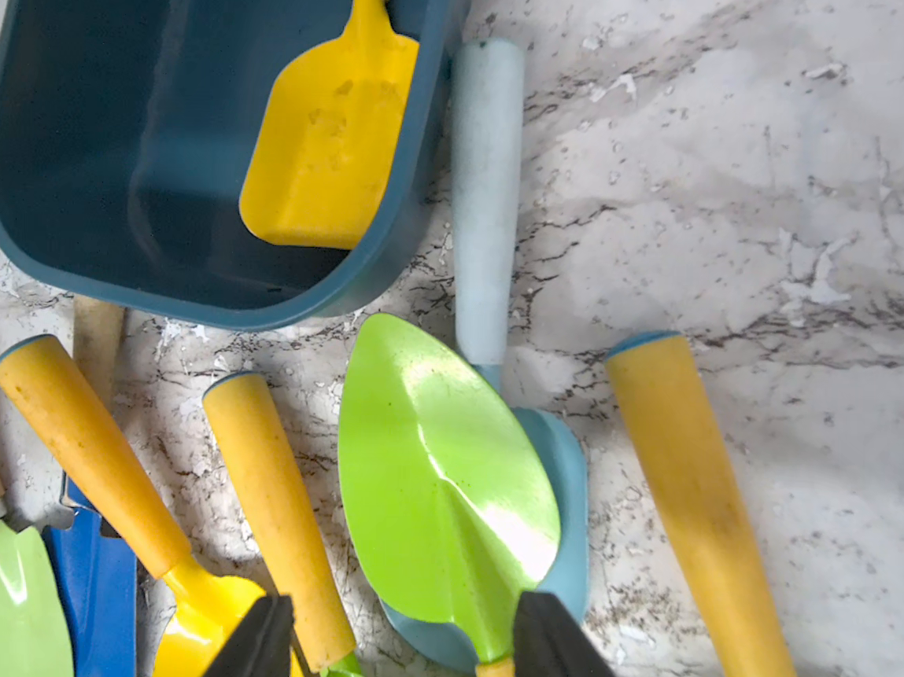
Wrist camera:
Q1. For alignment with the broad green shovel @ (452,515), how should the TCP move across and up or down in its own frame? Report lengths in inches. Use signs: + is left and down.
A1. -0.8, 1.9

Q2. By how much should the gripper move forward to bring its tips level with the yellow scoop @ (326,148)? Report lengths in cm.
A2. 15.7

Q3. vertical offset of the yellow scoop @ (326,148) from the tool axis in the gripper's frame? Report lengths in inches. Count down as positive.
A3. -2.1

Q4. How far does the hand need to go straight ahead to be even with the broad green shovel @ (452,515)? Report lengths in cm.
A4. 7.6

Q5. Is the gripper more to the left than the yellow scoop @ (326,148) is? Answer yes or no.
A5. no

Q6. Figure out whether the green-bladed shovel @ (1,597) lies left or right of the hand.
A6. left

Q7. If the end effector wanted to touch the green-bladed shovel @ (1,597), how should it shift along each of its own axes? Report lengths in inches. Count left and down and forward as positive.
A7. 7.2, 5.0, 4.1

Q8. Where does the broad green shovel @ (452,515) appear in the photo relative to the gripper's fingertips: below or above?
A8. above

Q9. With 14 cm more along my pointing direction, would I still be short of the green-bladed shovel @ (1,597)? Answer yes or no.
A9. no

